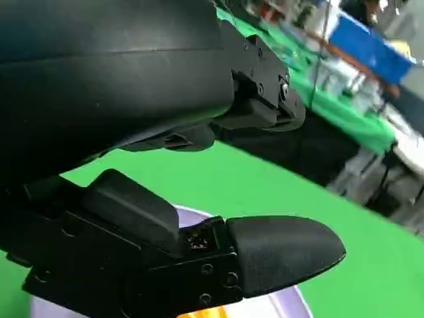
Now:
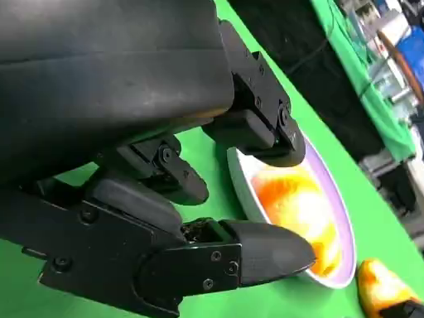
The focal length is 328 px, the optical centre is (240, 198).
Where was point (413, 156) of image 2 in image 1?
[396, 142]
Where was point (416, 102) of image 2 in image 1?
[377, 83]
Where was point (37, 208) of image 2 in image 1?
on the gripper
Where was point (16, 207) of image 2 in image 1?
on the gripper
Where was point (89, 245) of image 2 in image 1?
on the gripper
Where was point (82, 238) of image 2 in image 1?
on the gripper
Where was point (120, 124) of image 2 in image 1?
on the gripper
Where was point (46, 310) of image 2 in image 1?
out of view
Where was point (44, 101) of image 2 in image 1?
on the gripper
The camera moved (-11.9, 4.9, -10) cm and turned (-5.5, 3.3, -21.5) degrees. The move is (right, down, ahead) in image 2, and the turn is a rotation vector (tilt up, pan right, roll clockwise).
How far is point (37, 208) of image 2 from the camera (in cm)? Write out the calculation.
In image 1: it moves with the camera, so can't triangulate
Depth ~ 7.2 cm
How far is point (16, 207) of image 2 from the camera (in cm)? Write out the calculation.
In image 1: it moves with the camera, so can't triangulate
Depth ~ 7.0 cm
